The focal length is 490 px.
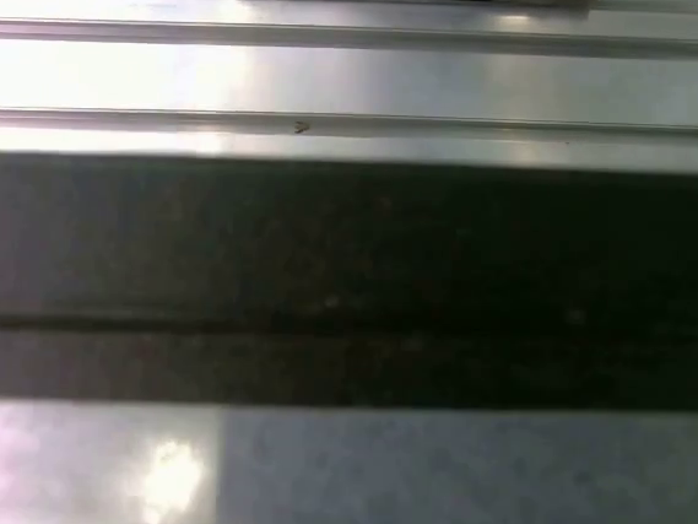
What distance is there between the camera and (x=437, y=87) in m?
0.208

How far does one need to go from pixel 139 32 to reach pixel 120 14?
0.012 meters

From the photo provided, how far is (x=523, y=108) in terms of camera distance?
0.682 feet

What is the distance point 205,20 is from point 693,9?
0.216 metres

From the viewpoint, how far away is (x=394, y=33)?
0.688ft

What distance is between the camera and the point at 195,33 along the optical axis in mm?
207

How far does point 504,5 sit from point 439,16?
30 millimetres

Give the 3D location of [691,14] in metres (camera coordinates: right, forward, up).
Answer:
(0.153, 0.216, 0.111)

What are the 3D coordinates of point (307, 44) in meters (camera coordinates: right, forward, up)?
(-0.018, 0.208, 0.093)

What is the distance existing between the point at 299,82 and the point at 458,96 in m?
0.068

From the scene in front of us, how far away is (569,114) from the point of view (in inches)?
8.18

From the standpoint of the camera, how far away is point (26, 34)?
20.5cm

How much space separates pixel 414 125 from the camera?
0.676 ft

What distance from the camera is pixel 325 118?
8.04 inches

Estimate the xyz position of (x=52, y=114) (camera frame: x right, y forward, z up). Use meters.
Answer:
(-0.123, 0.201, 0.061)

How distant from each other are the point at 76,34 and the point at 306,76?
9.9 cm

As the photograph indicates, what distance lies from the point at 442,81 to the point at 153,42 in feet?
0.407

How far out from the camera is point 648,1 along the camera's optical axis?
216 mm
